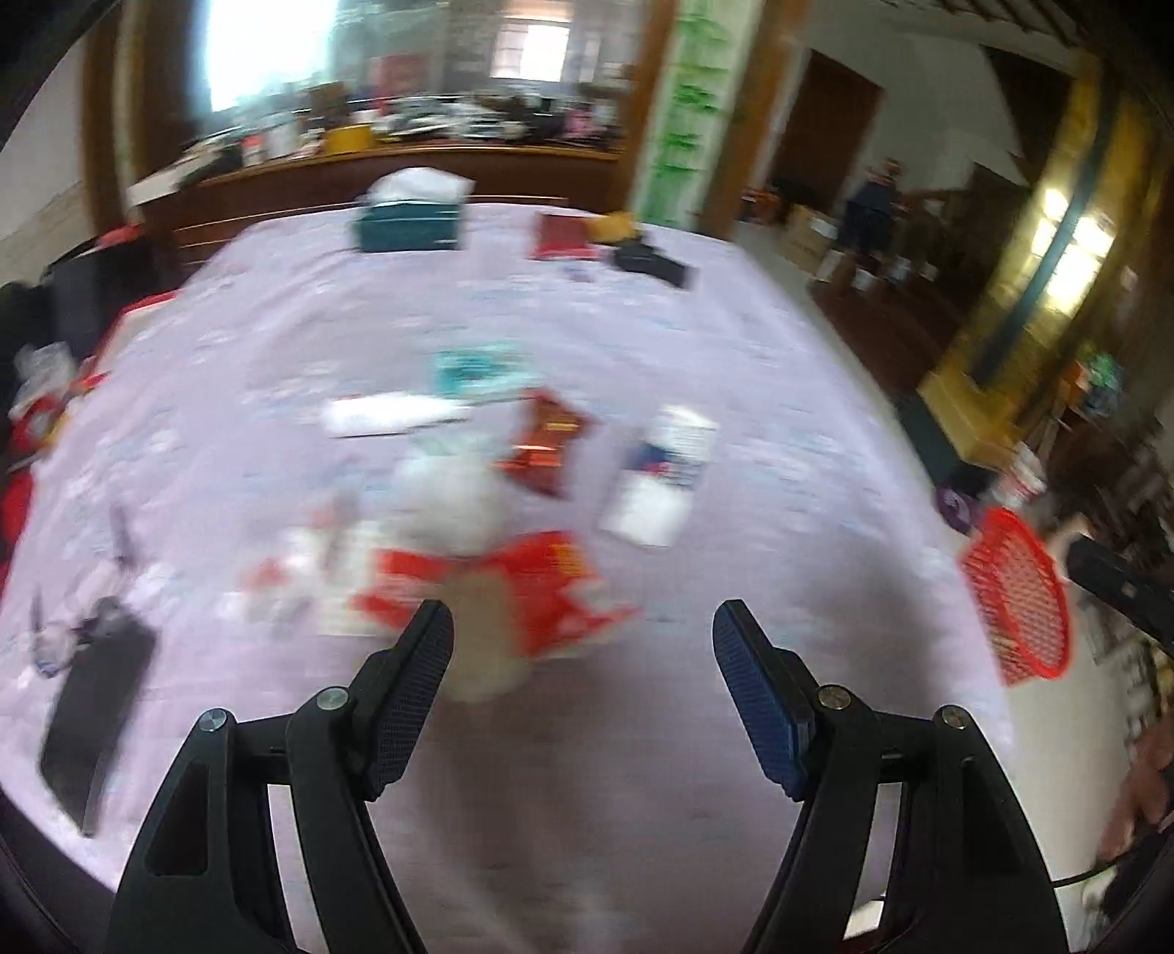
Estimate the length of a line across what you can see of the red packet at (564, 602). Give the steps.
Real size ≈ 6.7 cm
Edges: (533, 534), (583, 641)
Size in the image = √((583 − 533)² + (641 − 534)²) = 118 px
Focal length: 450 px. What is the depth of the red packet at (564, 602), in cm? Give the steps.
Distance from the camera = focal length × real size ÷ size in the image = 450 × 6.7 ÷ 118 = 25.6 cm
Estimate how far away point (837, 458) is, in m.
0.377
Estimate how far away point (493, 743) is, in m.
0.196
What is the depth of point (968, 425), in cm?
144.1
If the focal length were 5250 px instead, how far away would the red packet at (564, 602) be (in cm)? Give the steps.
Distance from the camera = focal length × real size ÷ size in the image = 5250 × 6.7 ÷ 118 = 298.1 cm
